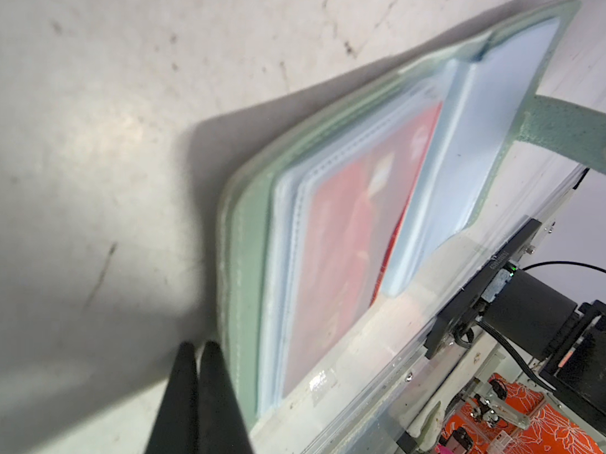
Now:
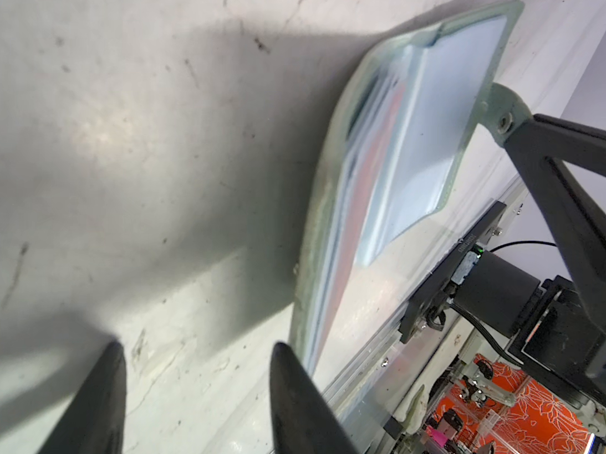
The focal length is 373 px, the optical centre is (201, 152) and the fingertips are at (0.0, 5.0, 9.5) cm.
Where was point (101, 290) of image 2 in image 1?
[173, 293]
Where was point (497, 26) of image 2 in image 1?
[548, 31]
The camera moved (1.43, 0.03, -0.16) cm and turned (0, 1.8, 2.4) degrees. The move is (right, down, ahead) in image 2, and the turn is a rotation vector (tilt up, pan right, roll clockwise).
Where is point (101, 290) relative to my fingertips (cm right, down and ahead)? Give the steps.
Match in image 1: (173, 293)
Lens distortion: small
Without the rotation = (173, 293) rotated by (0, -1.8, -2.4) degrees = (167, 295)
Parallax in x = 167 - 101 = 66 px
Pixels from centre = 167 - 201 = -34 px
Depth = (focal length * move right - pixels from centre * move ahead) / parallax = (373 * 1.43 - (-34) * (-0.16)) / 66 = (533.39 - 5.44) / 66 = 527.95 / 66 = 8.0 cm
Right of the camera ≈ -2.1 cm
Down from the camera ≈ 2.8 cm
From the fingertips = (right, down, depth) - fingertips = (-2.1, 2.8, 8.0) - (0.0, 5.0, 9.5) = (-2.1, -2.2, -1.5) cm
Between the fingers? no
